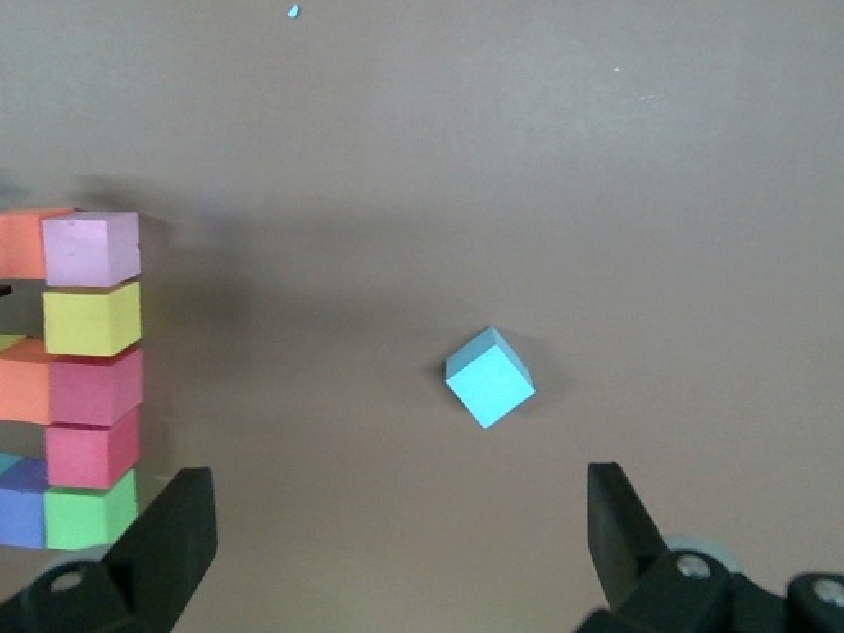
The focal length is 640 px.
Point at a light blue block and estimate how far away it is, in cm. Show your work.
Location: (485, 374)
Edges: (464, 346), (512, 408)
Span in pixels = sqrt((512 - 464)**2 + (408 - 346)**2) = 78 px
Real span ~ 7.4 cm
Depth = focal length * real span / span in pixels = 640 * 7.4 / 78 = 60.7 cm
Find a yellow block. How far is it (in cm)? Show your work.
Location: (92, 322)
Edges: (91, 289), (94, 354)
Span in pixels = sqrt((94 - 91)**2 + (354 - 289)**2) = 65 px
Real span ~ 6.2 cm
Depth = focal length * real span / span in pixels = 640 * 6.2 / 65 = 61.0 cm
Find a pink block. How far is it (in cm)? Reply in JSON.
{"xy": [89, 456], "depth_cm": 60.0}
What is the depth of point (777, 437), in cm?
63.8
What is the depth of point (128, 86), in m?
0.606
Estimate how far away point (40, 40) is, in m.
0.602
